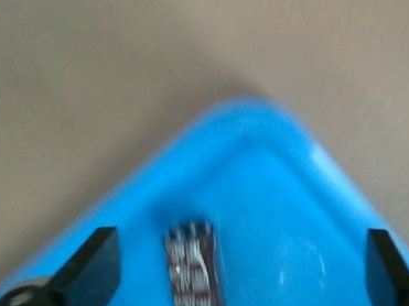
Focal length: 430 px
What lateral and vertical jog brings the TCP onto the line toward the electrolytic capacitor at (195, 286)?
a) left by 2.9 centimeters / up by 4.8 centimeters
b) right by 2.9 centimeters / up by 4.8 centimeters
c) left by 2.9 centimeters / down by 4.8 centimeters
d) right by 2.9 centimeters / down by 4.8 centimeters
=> c
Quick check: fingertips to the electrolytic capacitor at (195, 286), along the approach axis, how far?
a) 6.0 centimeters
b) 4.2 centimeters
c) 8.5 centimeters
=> a
